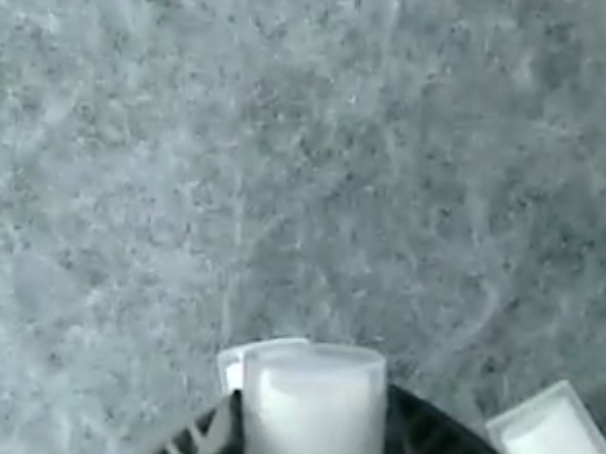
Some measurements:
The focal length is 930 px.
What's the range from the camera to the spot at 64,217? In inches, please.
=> 8 inches
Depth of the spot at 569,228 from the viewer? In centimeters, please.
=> 18 centimeters
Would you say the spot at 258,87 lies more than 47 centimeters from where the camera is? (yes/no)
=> no
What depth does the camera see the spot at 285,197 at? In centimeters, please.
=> 19 centimeters
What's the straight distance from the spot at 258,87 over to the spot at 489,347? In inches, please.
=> 3 inches
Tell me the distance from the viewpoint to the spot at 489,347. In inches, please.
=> 7 inches
